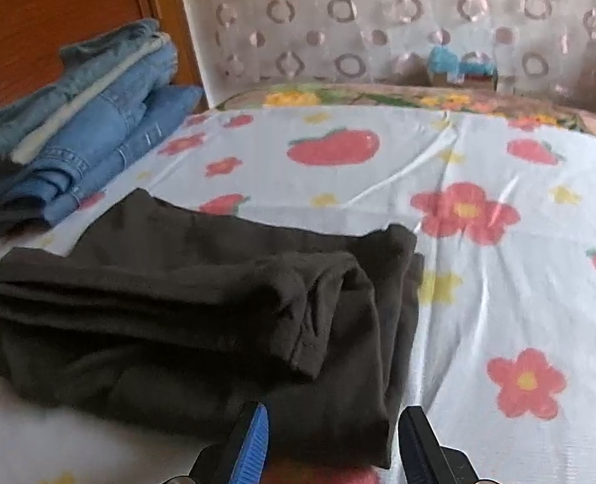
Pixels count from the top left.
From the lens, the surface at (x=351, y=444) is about 4.5 inches away.
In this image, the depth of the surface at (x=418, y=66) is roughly 70.2 inches.
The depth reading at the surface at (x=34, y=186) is 11.5 inches.
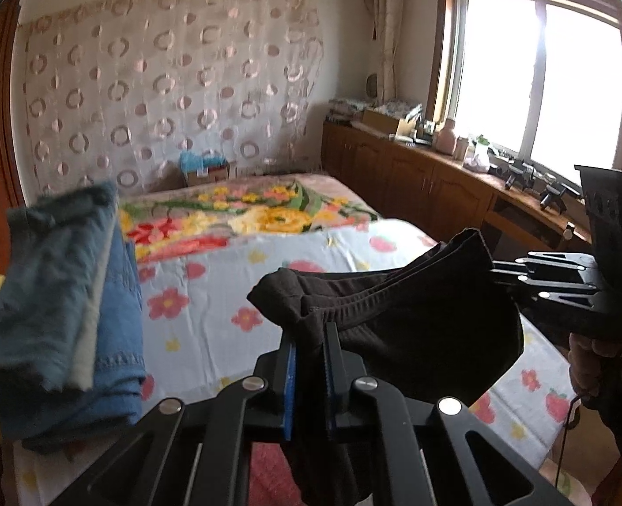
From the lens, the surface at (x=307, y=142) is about 81.5 inches away.
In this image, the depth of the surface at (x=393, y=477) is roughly 1.6 inches.
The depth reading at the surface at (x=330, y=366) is 3.4 inches.
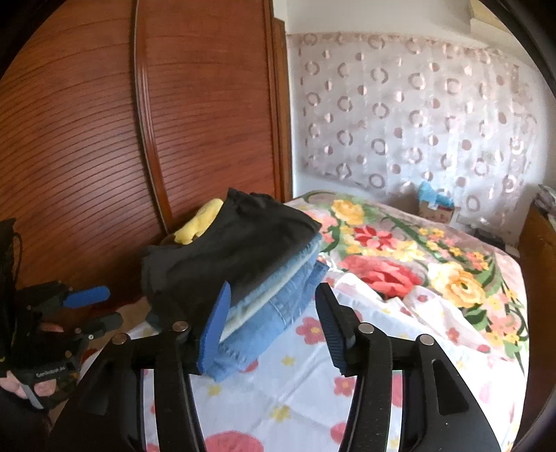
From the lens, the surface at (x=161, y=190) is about 27.0 inches away.
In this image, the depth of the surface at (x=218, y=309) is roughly 3.5 inches.
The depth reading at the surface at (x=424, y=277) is 26.9 inches.
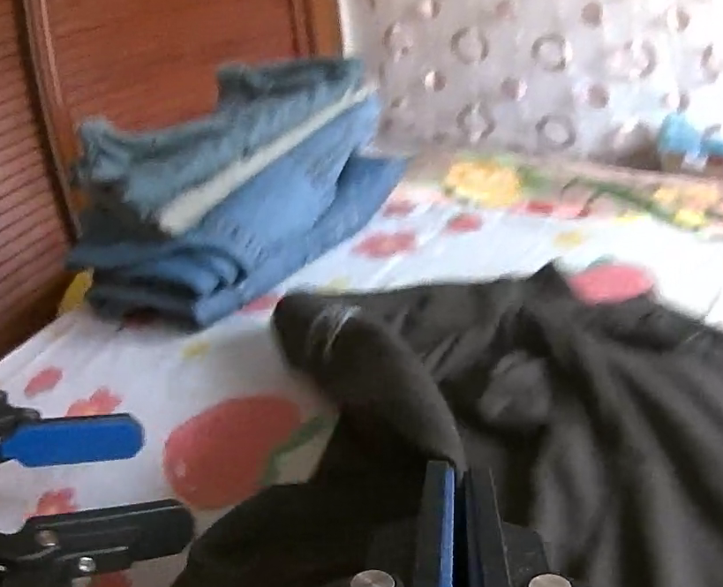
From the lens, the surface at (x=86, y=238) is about 15.0 inches away.
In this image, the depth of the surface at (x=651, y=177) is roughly 48.3 inches.
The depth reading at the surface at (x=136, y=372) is 12.8 inches.
